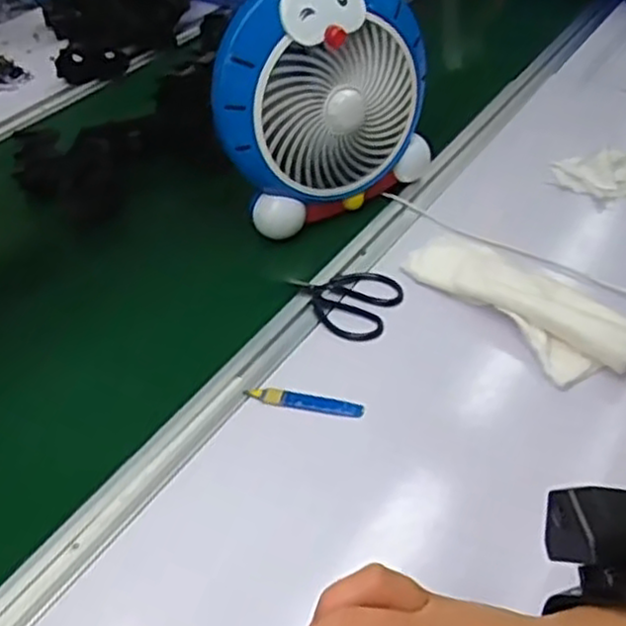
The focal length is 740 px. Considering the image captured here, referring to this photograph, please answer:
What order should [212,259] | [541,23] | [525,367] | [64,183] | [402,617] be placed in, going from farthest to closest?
[541,23] > [212,259] > [64,183] > [525,367] > [402,617]

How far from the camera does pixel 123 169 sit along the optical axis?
2.737 feet

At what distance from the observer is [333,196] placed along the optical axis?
2.522ft

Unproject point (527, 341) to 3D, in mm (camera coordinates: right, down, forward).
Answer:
(185, 25, 626)

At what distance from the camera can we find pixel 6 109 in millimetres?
1012

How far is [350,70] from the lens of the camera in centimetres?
68.8

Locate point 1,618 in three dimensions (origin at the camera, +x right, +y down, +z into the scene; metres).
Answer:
(-0.205, 0.201, 0.517)

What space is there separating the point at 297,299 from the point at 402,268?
10.6 cm

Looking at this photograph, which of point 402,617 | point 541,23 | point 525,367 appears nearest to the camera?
point 402,617

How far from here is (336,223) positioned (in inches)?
30.95

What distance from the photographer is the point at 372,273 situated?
708mm

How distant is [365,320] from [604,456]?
9.16 inches

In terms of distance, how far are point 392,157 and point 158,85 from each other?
35.9cm

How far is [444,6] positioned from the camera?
52.01 inches

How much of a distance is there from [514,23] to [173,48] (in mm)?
623

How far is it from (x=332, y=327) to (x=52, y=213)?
360 millimetres

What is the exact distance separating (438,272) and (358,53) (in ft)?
0.729

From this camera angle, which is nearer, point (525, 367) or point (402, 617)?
point (402, 617)

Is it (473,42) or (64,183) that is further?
(473,42)

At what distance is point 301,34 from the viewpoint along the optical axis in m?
0.653

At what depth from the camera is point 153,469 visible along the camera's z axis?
58.0cm

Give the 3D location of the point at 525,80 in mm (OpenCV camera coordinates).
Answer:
(292, -320, 980)

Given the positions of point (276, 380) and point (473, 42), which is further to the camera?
point (473, 42)
